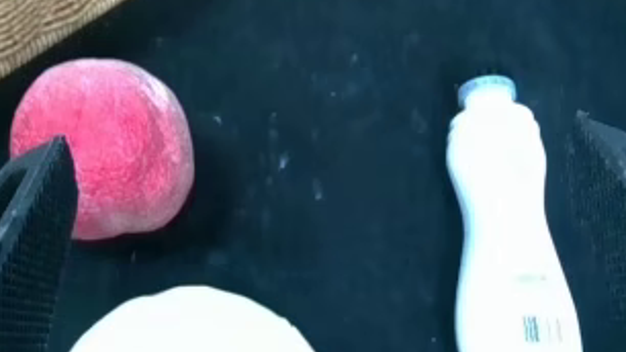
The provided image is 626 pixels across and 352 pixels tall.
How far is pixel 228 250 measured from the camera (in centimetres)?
27.4

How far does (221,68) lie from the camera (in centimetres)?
30.6

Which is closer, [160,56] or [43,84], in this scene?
[43,84]

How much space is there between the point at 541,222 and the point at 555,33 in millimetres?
131

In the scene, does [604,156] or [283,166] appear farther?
[283,166]

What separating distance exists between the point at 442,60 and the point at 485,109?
0.050 m

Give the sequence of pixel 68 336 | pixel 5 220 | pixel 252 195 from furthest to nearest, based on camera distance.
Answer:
pixel 252 195, pixel 68 336, pixel 5 220

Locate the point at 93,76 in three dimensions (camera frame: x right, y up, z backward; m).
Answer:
(-0.075, 0.034, -0.221)

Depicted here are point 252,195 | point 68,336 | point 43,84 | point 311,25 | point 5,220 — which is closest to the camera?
point 5,220

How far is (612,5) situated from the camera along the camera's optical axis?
1.252 feet

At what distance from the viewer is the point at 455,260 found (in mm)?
297

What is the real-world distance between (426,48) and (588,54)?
0.304 ft

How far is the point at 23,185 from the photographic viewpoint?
0.103m

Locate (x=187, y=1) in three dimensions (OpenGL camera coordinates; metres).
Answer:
(-0.061, 0.085, -0.316)

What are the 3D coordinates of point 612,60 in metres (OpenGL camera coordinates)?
(0.160, 0.062, -0.365)

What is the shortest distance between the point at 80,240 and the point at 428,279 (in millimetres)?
147

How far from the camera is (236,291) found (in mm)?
268

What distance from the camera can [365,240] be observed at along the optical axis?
0.952 ft

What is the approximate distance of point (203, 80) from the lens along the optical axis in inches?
11.88

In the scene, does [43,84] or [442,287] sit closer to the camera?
[43,84]

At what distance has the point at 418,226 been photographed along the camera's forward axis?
11.78 inches

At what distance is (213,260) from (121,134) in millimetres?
77

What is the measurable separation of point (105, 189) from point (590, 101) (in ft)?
0.835
